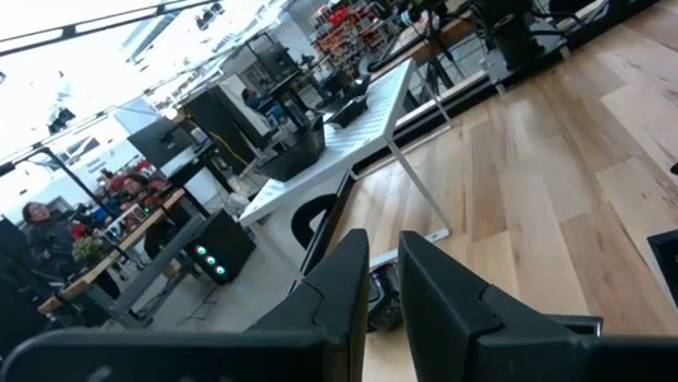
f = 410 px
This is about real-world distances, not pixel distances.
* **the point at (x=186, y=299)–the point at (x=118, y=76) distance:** 7.7 feet
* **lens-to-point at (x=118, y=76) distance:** 13.6 feet
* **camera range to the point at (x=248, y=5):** 15.6 feet
